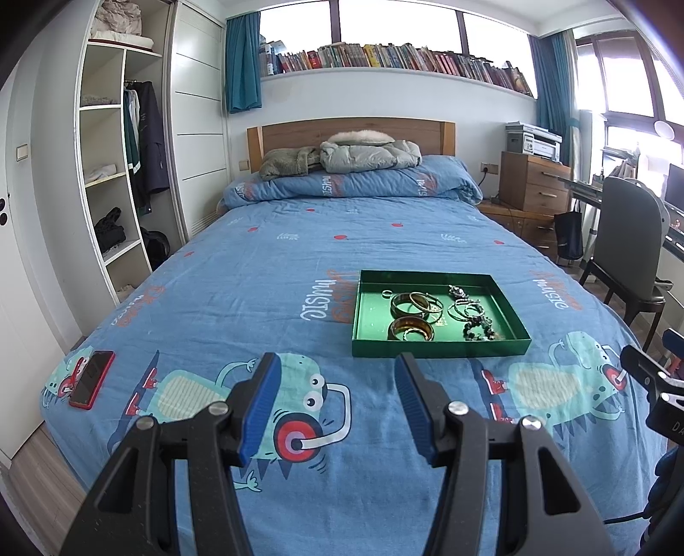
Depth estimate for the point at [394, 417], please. 0.302 m
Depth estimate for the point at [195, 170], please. 1.425 m
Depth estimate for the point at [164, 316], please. 0.510 m
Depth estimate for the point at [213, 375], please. 0.368 m
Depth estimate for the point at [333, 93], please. 1.570 m
